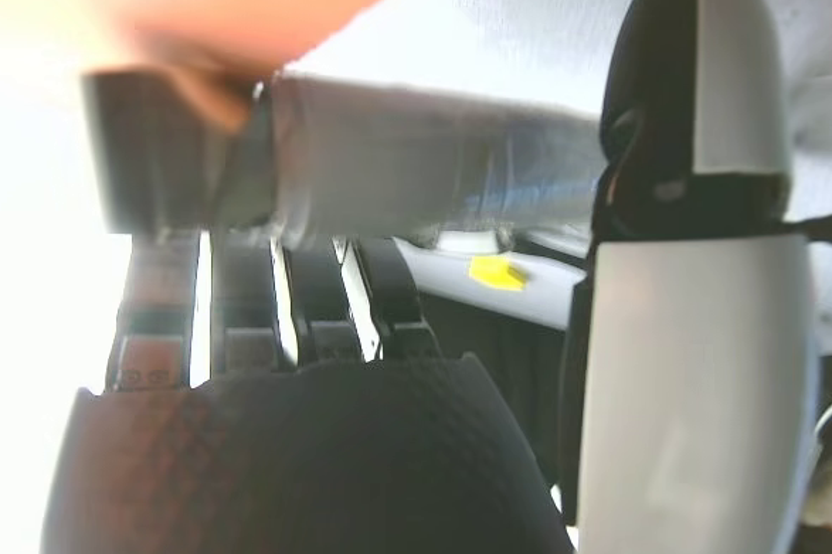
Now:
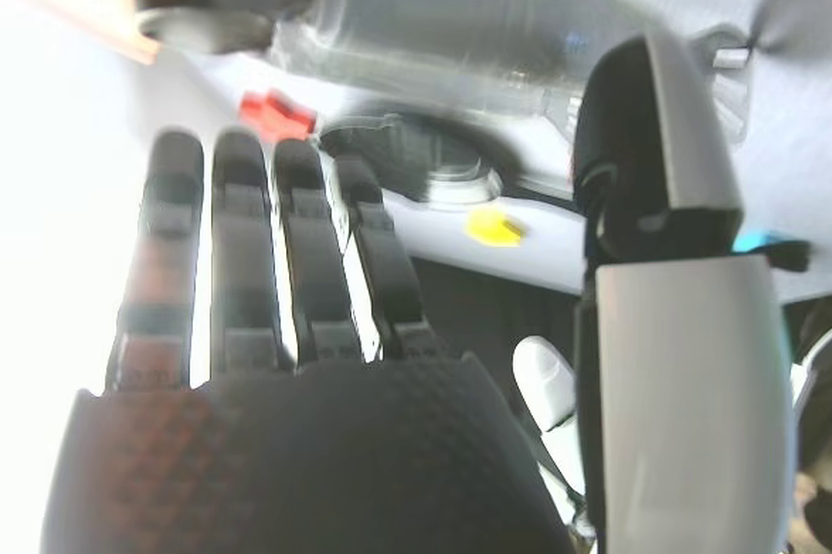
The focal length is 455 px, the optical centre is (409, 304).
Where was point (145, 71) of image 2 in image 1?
hidden
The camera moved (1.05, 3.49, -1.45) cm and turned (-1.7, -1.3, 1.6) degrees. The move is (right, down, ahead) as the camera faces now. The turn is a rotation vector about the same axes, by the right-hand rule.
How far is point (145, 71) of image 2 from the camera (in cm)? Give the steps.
Match in image 1: hidden, so can't triangulate
Depth ≈ 35.6 cm
